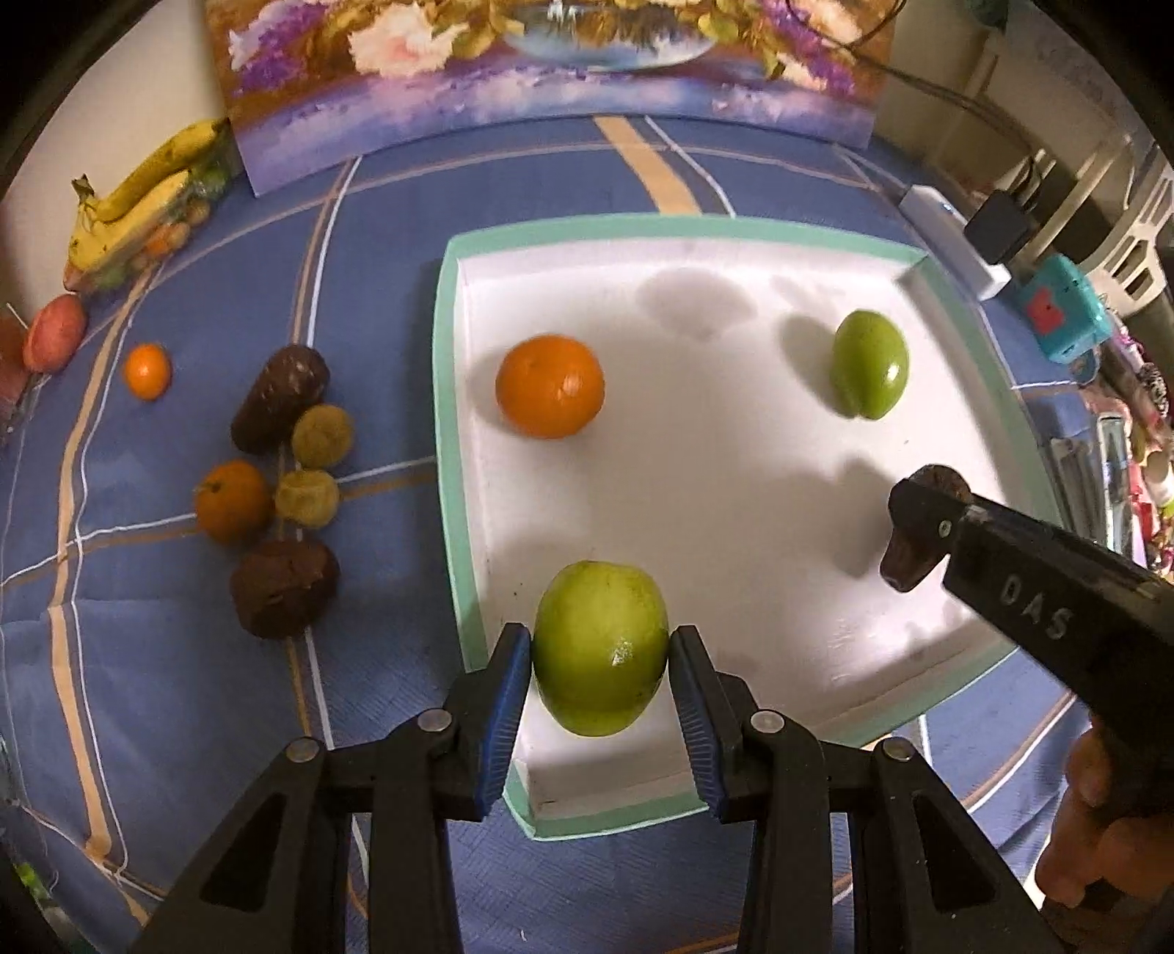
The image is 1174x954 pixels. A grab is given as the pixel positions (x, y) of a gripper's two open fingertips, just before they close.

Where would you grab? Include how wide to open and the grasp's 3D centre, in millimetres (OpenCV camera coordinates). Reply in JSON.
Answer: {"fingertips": [[795, 376], [911, 379]], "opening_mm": 77, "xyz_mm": [126, -65, 178]}

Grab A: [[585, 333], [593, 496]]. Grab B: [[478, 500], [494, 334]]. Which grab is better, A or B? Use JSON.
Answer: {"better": "A", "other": "slips"}

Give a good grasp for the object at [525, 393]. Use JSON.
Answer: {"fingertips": [[478, 387], [626, 393]]}

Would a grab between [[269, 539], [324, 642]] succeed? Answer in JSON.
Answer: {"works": true}

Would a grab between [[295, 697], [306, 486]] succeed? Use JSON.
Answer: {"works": false, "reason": "blocked"}

